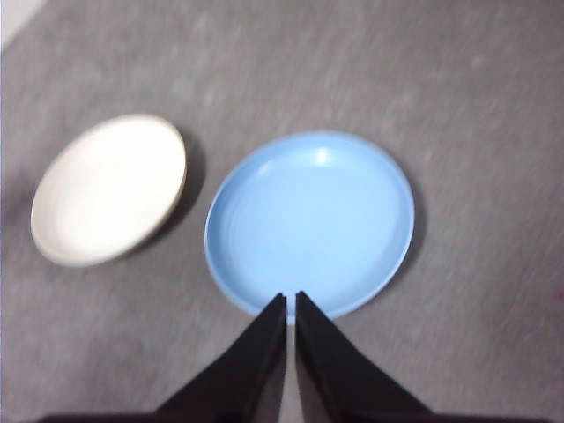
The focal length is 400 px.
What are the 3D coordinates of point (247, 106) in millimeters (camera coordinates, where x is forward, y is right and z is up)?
(505, -53, 132)

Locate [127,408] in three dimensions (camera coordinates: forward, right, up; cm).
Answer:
(35.5, -14.4, -17.6)

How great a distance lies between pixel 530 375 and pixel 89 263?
0.43 meters

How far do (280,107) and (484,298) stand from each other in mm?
307

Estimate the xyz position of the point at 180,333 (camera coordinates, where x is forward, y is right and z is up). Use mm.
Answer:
(377, -103, -117)

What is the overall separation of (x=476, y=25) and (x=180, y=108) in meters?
0.38

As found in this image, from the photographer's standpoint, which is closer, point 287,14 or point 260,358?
point 260,358

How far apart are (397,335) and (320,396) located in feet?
0.88

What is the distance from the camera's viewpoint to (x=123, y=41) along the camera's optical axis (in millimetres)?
653

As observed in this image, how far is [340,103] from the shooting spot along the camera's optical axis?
1.530ft

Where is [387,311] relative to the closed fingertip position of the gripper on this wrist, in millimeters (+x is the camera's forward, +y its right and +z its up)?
(215, 82, -56)

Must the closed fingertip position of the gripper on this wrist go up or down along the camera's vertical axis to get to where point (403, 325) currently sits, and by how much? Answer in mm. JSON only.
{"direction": "down", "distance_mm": 66}

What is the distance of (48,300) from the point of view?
436mm

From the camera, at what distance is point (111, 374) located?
14.73 inches

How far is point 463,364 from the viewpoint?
30.4 centimetres

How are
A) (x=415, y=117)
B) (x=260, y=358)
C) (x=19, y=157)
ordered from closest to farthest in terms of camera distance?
(x=260, y=358)
(x=415, y=117)
(x=19, y=157)

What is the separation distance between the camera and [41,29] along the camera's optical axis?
754 millimetres

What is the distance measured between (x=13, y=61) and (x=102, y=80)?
24.8 cm

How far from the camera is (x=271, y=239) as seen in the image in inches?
15.70

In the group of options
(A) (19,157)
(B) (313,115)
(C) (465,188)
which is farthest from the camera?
(A) (19,157)

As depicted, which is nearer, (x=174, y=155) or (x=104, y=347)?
(x=104, y=347)

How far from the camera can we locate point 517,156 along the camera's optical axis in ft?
1.24

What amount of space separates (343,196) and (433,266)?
0.11 meters

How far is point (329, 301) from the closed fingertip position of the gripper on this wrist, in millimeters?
235

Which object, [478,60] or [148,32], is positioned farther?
[148,32]

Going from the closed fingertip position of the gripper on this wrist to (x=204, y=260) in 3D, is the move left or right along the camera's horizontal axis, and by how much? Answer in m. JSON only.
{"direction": "left", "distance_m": 0.088}

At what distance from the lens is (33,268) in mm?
465
